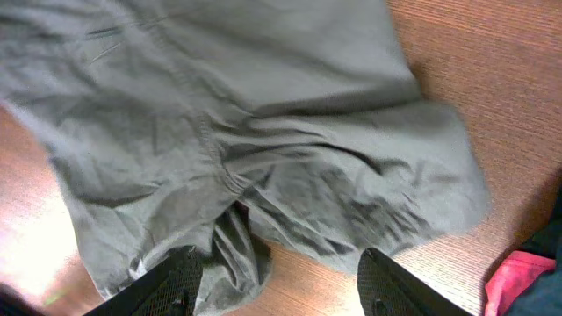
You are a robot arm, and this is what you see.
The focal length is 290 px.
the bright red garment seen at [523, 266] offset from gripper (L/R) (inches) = 9.2 right
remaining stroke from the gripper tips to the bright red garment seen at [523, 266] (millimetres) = 133
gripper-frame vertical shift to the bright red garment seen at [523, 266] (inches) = 5.4 down
